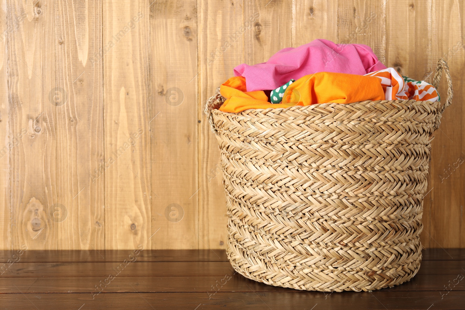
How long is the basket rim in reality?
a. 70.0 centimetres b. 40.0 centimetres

b

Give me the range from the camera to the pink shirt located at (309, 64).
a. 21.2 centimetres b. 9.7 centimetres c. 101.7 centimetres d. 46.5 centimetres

c

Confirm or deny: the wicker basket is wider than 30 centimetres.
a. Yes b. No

a

